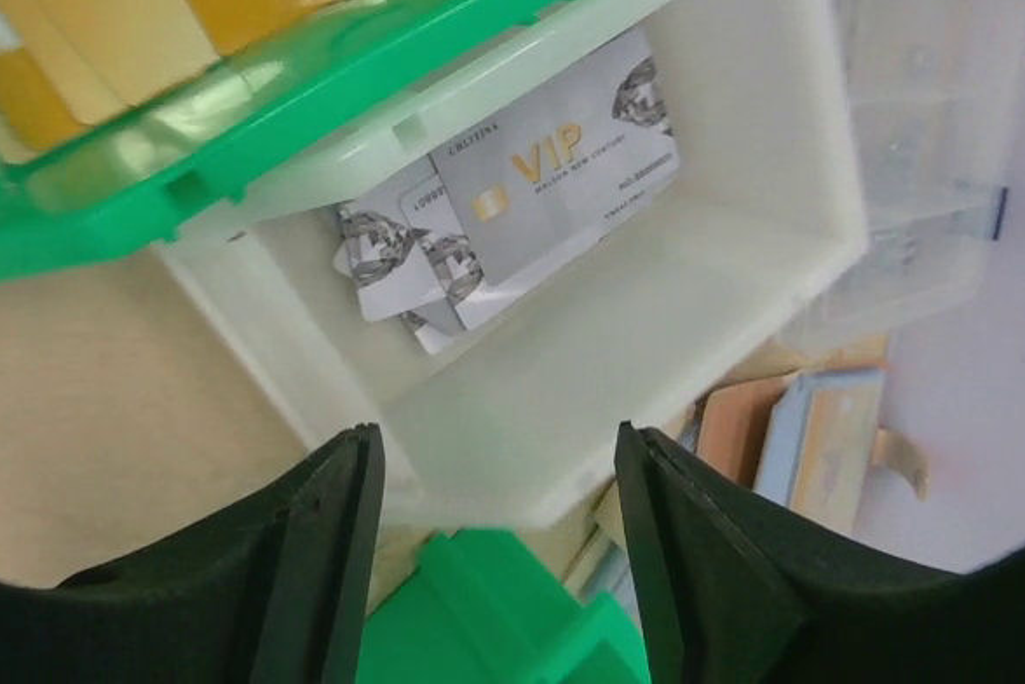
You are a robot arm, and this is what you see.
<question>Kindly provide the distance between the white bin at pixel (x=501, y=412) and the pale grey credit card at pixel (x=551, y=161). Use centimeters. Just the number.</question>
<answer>8.2</answer>
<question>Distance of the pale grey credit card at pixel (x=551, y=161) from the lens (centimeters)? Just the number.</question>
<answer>24.8</answer>
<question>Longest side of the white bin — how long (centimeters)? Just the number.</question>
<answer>18.4</answer>
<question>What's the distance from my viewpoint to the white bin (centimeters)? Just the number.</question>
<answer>23.6</answer>
